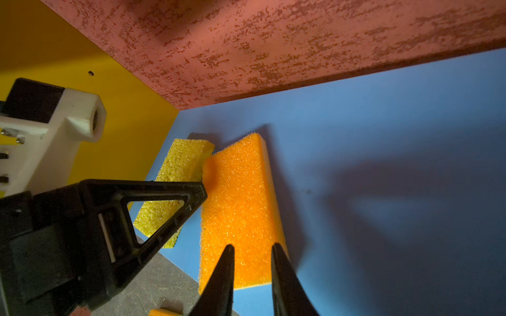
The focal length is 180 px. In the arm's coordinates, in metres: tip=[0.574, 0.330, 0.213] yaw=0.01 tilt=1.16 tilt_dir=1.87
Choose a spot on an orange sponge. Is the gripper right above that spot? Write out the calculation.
Orange sponge: pixel (241, 220)
Spot straight below the gripper: (286, 264)
Gap right in the picture ≈ -0.024 m
Gap up in the picture ≈ 0.027 m
Picture right, in the arm's axes = (cos(yaw), sin(yaw)) = (cos(0.01), sin(0.01)) = (1.000, 0.010)
Picture up, in the arm's axes = (-sin(yaw), cos(yaw)) = (-0.010, 1.000)
Move = gap right × picture right + gap up × picture up = -0.024 × (1.000, 0.010) + 0.027 × (-0.010, 1.000) = (-0.024, 0.027) m
Goal = tip + move = (0.574, 0.330) + (-0.024, 0.027) = (0.550, 0.357) m
Length of the move = √((-0.024)² + 0.027²) = 0.036 m
Lined up (within 0.02 m)? 0.036 ≥ 0.02, so no
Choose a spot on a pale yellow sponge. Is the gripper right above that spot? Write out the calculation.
Pale yellow sponge: pixel (188, 153)
Spot straight below the gripper: (286, 264)
Gap right in the picture ≈ -0.112 m
Gap up in the picture ≈ 0.121 m
Picture right, in the arm's axes = (cos(yaw), sin(yaw)) = (cos(0.01), sin(0.01)) = (1.000, 0.010)
Picture up, in the arm's axes = (-sin(yaw), cos(yaw)) = (-0.010, 1.000)
Move = gap right × picture right + gap up × picture up = -0.112 × (1.000, 0.010) + 0.121 × (-0.010, 1.000) = (-0.113, 0.120) m
Goal = tip + move = (0.574, 0.330) + (-0.113, 0.120) = (0.461, 0.450) m
Length of the move = √((-0.113)² + 0.120²) = 0.165 m
Lined up (within 0.02 m)? 0.165 ≥ 0.02, so no
